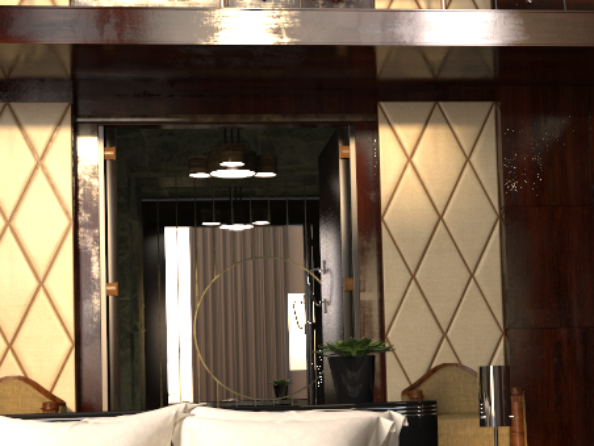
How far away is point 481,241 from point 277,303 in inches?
85.1

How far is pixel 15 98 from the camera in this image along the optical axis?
19.2 ft

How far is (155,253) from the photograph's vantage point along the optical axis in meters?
7.65

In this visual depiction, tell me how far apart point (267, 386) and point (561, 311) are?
249 centimetres

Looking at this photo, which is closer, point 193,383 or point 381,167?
point 381,167

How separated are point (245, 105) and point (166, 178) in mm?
1728

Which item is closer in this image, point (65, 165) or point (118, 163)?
point (65, 165)

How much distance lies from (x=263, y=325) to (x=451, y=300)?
6.97 ft

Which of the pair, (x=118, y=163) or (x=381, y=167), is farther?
(x=118, y=163)

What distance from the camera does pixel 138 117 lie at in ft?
19.5

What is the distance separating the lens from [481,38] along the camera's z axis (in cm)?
518

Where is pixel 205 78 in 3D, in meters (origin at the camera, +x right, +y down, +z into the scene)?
(-0.43, -0.68, 5.65)

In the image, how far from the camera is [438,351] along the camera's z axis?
572 cm

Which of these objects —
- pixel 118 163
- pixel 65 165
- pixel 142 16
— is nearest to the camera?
pixel 142 16

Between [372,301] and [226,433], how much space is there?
10.3ft

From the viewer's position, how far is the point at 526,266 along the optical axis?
18.7ft

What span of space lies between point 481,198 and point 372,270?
659 mm

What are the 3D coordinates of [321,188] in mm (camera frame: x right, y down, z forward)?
(141, -191, 6656)

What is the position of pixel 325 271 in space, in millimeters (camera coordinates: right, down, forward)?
(159, 273, 6523)

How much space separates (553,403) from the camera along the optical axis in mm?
5605

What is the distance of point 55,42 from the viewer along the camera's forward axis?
16.7ft

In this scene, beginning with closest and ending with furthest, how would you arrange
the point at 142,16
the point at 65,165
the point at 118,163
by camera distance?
the point at 142,16
the point at 65,165
the point at 118,163

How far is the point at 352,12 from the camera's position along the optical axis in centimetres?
518
